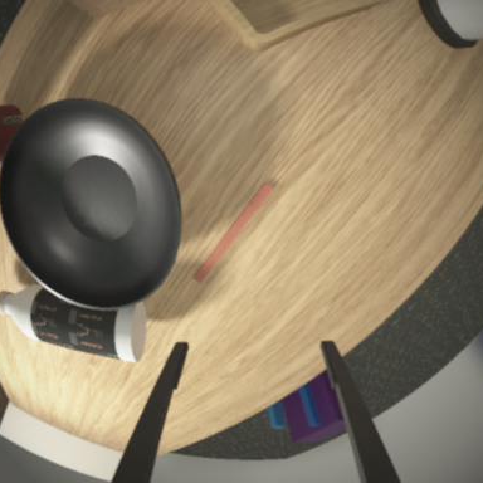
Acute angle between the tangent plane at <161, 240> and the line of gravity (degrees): 50
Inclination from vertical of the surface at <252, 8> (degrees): 90
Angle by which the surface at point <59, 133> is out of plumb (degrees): 55
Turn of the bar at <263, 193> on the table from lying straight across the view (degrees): 54
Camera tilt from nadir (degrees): 28
